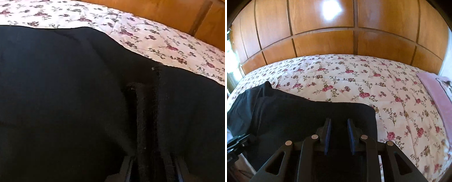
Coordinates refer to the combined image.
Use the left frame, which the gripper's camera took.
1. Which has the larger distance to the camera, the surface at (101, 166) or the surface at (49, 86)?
the surface at (49, 86)
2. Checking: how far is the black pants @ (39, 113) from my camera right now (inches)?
4.6 inches
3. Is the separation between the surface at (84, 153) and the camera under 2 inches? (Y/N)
N
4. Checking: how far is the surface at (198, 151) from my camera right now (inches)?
4.8 inches
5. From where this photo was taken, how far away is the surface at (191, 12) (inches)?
19.0 inches
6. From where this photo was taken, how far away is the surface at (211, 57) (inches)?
15.6 inches
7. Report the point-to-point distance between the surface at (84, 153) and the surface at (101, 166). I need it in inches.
0.6 inches
